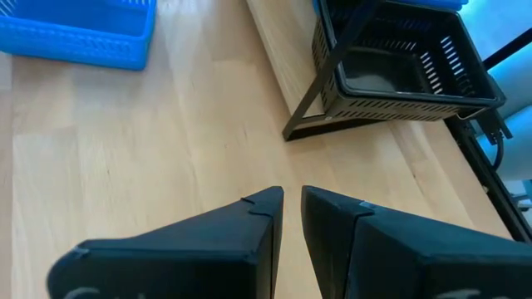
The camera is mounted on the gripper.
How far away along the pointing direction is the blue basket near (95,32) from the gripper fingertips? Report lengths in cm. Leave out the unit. 16.5
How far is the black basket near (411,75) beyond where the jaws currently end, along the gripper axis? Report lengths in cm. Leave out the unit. 22.3
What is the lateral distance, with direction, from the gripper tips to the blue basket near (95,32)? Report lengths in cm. left: 16.7
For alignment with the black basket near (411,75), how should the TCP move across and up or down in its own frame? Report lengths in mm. right: 152, up: 34
